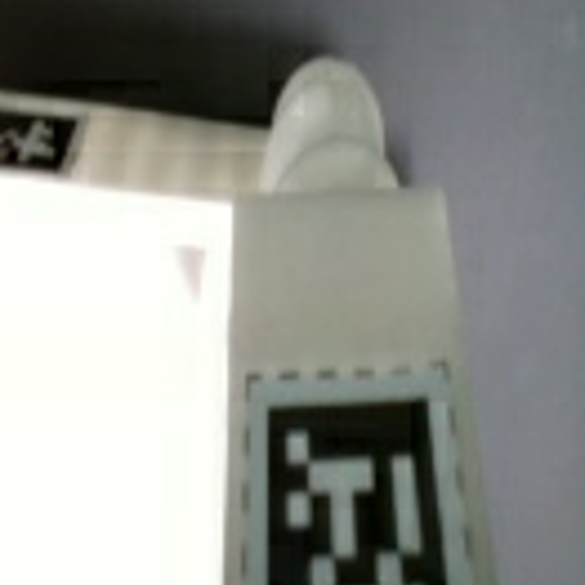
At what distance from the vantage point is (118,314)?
0.195 metres

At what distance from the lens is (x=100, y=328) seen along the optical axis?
0.643 feet

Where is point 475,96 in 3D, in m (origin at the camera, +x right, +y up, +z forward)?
(0.048, 0.029, 0.186)

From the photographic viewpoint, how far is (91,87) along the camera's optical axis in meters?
0.181

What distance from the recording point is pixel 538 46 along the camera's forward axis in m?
0.183

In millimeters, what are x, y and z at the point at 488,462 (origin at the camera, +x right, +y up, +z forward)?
(61, -29, 215)

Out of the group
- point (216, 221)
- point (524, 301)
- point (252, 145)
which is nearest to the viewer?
point (216, 221)

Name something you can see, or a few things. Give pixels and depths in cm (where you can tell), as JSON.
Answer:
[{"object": "small tag", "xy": [15, 145], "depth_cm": 16.4}, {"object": "held leg", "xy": [350, 359]}]

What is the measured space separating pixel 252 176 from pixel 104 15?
44 millimetres

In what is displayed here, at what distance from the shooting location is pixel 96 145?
16.9 centimetres

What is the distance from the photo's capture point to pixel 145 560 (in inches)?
8.48

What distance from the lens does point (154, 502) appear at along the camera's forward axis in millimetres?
210

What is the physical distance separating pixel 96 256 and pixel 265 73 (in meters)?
0.053

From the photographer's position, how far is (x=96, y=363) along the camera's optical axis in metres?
0.199

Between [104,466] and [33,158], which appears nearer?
[33,158]

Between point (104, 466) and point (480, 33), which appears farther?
point (104, 466)

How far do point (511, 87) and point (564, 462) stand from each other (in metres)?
0.073
